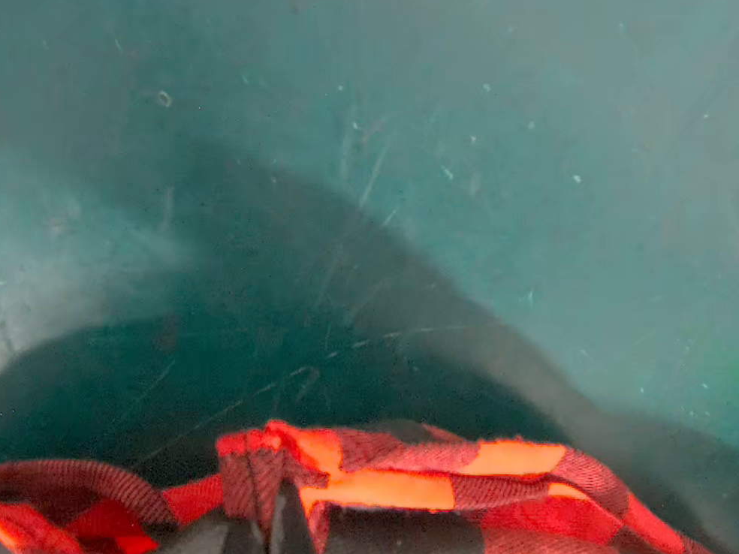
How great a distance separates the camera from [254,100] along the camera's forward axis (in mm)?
114

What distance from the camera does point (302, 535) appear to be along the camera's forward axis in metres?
0.084

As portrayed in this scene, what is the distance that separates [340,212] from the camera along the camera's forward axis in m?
0.130

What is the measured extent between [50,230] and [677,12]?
17.2 cm

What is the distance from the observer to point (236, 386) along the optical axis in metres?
0.133

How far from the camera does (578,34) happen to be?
5.61 inches

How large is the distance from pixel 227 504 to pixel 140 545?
3.9cm

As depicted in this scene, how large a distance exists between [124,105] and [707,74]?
0.527ft

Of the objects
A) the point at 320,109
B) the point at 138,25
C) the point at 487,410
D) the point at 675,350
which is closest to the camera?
the point at 138,25

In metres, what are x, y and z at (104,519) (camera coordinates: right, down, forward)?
(-0.062, 0.053, 0.111)

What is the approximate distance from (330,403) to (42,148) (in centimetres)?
9.7

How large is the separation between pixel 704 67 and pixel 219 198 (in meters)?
0.141

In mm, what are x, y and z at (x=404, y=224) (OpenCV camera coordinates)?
(8, -13, 139)

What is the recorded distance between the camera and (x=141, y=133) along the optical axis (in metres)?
0.106

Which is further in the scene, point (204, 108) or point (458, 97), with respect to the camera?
point (458, 97)

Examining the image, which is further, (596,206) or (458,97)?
(596,206)

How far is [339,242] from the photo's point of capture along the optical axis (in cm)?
13.3

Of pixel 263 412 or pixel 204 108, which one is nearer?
pixel 204 108

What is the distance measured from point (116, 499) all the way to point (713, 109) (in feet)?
0.626

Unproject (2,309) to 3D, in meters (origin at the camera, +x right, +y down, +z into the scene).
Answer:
(-0.086, 0.008, 0.104)

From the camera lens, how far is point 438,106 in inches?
5.22

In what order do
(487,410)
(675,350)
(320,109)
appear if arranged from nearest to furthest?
(320,109) → (487,410) → (675,350)

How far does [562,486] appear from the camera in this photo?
0.154m
